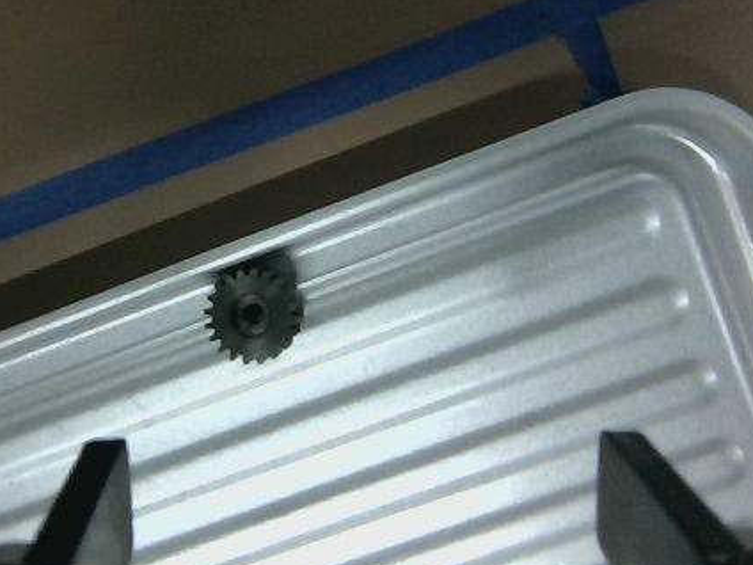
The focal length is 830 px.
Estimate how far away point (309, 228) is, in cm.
19.1
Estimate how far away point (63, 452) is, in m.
0.206
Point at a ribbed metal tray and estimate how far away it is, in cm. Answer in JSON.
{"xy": [608, 269], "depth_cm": 19.5}
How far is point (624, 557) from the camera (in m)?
0.136
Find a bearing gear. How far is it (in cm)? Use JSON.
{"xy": [256, 306], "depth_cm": 19.4}
